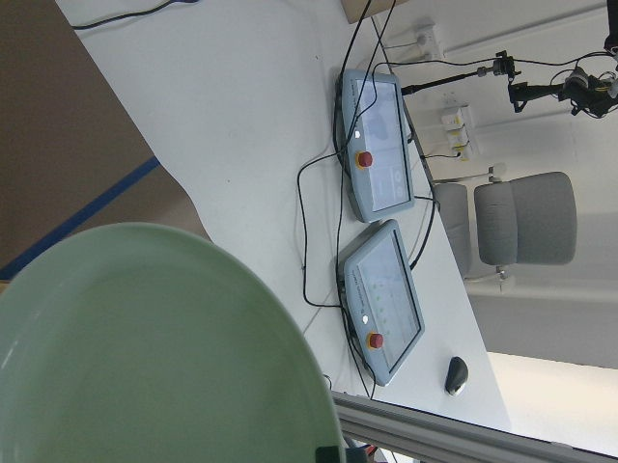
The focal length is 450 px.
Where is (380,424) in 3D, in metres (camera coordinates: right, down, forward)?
(0.085, 0.226, 0.527)

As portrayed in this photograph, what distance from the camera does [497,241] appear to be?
86.78 inches

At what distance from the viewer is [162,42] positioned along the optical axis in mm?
581

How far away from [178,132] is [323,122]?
0.325 metres

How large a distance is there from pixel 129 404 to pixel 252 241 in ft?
1.636

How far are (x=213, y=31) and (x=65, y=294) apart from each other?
0.548 m

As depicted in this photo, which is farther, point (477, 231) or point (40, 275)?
point (477, 231)

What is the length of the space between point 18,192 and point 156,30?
1.038 ft

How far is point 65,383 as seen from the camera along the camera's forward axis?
0.205m

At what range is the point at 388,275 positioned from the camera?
3.126 ft

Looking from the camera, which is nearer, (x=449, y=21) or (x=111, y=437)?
(x=111, y=437)

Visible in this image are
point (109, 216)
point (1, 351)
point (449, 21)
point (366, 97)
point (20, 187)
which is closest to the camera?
point (1, 351)

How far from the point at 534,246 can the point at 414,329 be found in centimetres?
144.7

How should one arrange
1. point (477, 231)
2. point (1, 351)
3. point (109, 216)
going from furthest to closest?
1. point (477, 231)
2. point (109, 216)
3. point (1, 351)

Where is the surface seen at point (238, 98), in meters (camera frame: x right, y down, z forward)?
(-0.107, -0.204, 0.678)

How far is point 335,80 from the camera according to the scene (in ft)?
2.861

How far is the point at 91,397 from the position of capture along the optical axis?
8.06 inches

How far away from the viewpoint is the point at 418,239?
1126mm

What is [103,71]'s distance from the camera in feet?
1.713

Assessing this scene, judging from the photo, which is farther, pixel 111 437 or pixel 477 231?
pixel 477 231

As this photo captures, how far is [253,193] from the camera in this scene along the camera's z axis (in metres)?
0.699

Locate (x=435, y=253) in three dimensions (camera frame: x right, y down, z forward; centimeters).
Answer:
(33.7, 5.3, 119.9)

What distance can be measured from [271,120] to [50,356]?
58.6 cm
